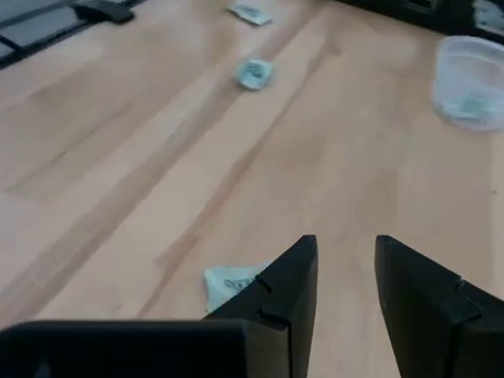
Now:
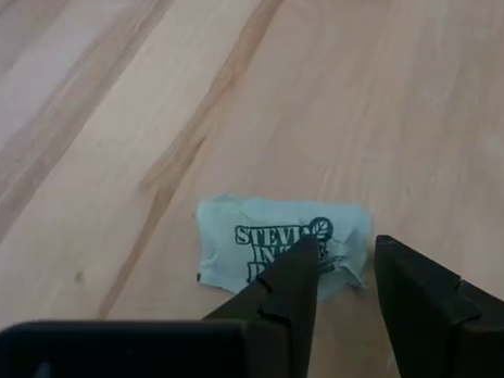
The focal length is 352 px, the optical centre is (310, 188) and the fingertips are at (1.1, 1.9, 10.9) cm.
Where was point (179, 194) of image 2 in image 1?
[183, 267]
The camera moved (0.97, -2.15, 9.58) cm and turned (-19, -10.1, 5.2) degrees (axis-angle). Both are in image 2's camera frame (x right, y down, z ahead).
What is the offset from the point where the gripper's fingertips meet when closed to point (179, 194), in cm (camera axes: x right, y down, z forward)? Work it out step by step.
Same point in image 1: (183, 267)
Lens distortion: small
Corrected for the turn = (183, 267) rotated by (19, 10.1, -5.2) degrees = (254, 156)
Shift in x = 254 - 179 = 75 px
Pixels from centre = 254 - 310 = -56 px
Depth = (focal length · move right - pixels from centre · move ahead) / shift = (352 · 0.97 - (-56) · 9.58) / 75 = (341.44 - (-536.48)) / 75 = 877.92 / 75 = 11.7 cm
Right of the camera = (x - centre x) · depth / focal length = (179 - 310) · 11.7 / 352 = -4.4 cm
Down from the camera = (y - centre y) · depth / focal length = (194 - 188) · 11.7 / 352 = 0.2 cm
From the fingertips = (right, down, depth) - fingertips = (-4.4, 0.2, 11.7) - (1.1, 1.9, 10.9) = (-5.5, -1.7, 0.8) cm
Between the fingers? no
